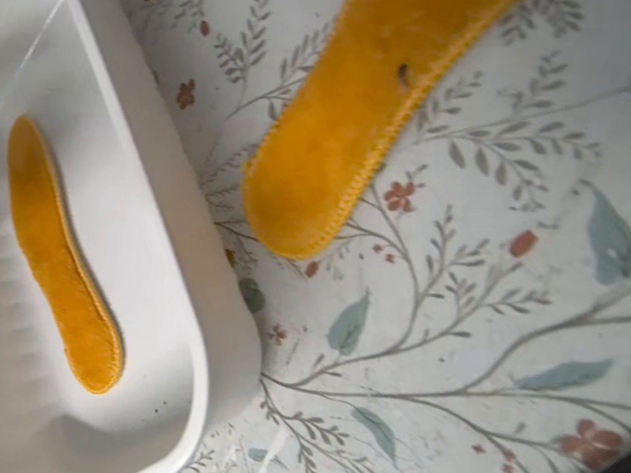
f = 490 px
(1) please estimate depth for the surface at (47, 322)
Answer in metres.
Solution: about 0.362 metres
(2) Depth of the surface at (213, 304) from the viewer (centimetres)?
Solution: about 22.3 centimetres
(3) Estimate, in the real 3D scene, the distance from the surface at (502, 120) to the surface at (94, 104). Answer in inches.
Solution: about 10.1 inches
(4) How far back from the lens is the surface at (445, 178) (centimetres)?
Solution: about 23.5 centimetres
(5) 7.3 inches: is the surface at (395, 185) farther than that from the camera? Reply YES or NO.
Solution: YES
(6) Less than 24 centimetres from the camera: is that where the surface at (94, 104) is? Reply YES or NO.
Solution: NO
